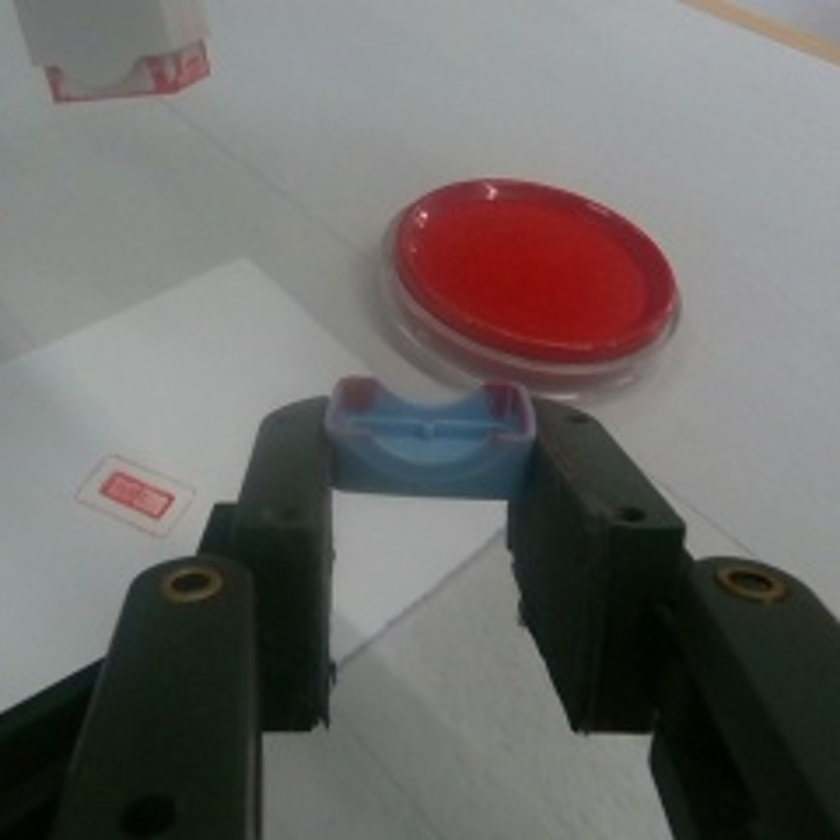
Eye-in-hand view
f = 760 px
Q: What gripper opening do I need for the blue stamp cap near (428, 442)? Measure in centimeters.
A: Close to 1.1 centimeters.
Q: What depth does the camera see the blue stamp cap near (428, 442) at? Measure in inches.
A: Roughly 3.3 inches from the viewpoint.
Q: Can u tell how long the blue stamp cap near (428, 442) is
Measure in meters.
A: I'd say 0.022 meters.
